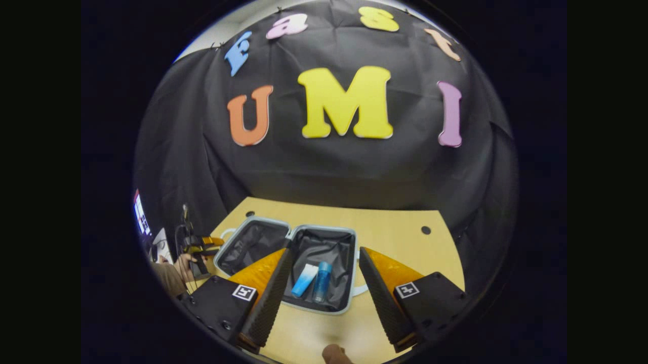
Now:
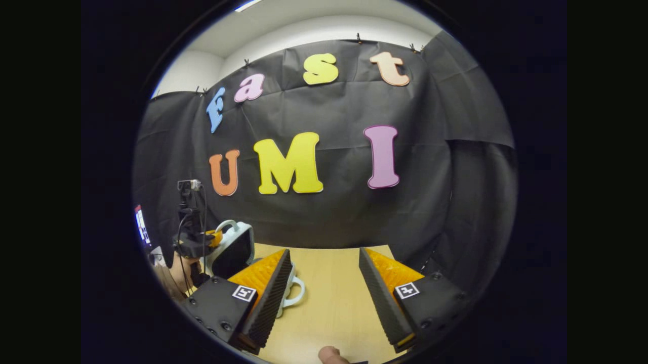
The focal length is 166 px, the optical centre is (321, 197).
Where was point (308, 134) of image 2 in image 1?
[377, 69]
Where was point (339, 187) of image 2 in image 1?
[411, 136]
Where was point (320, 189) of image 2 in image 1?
[389, 134]
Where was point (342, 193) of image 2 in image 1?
[414, 143]
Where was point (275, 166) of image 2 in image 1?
[330, 100]
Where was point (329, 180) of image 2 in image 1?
[399, 126]
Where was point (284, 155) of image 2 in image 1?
[345, 88]
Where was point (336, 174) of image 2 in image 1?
[408, 120]
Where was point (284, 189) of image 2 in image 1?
[341, 131]
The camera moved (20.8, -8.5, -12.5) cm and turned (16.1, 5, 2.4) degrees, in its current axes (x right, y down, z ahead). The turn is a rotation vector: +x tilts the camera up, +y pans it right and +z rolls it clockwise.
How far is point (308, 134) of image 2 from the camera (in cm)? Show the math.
Match in image 1: (377, 69)
Lens distortion: too large to triangulate
Depth by eye: about 71.7 cm
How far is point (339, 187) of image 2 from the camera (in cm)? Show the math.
Match in image 1: (411, 136)
Lens distortion: too large to triangulate
Depth by eye: about 75.2 cm
